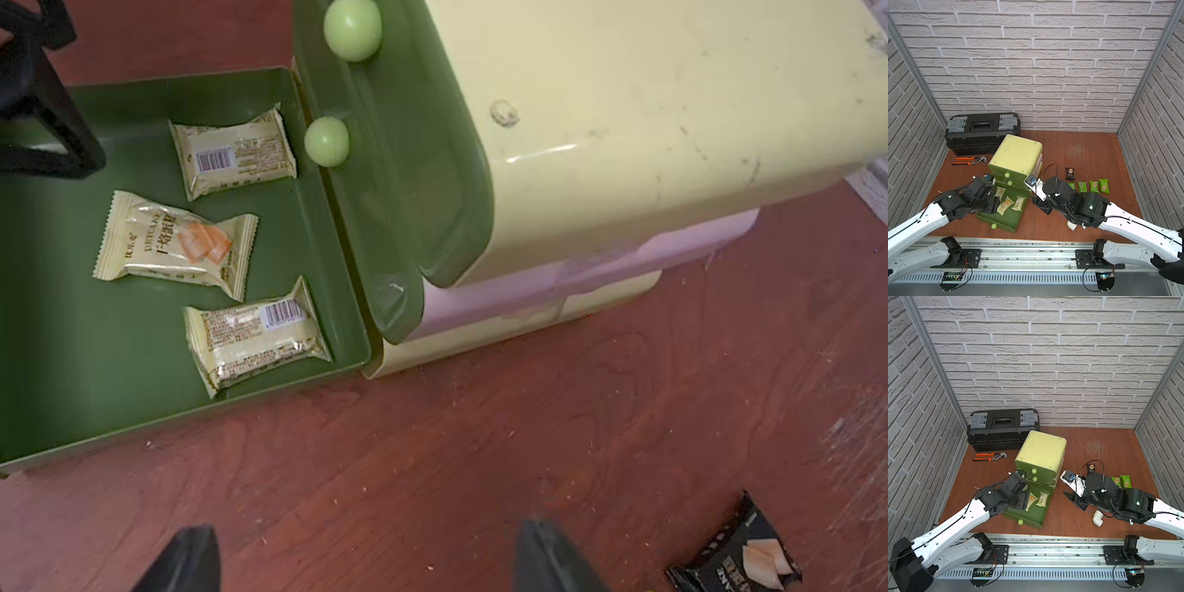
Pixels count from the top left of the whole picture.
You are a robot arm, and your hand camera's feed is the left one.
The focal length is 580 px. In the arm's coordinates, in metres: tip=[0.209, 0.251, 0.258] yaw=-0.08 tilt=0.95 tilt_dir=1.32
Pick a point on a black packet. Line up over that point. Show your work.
Black packet: pixel (735, 577)
Spot straight below the gripper: (269, 548)
Error right in the image ≈ 0.282 m
Error up in the image ≈ -0.015 m
Image right, in the arm's axes = (cos(yaw), sin(yaw)) = (cos(-0.08), sin(-0.08)) = (0.997, -0.080)
Image up, in the arm's axes = (-sin(yaw), cos(yaw)) = (0.080, 0.997)
Move = error right * image right + error up * image up = 0.282 * (0.997, -0.080) + (-0.015) * (0.080, 0.997) = (0.280, -0.038) m
Target = tip + move = (0.209, 0.251) + (0.280, -0.038) = (0.489, 0.213) m
Distance to move = sqrt(0.280^2 + (-0.038)^2) = 0.283 m
Already lined up (within 0.02 m)? 0.283 >= 0.02, so no
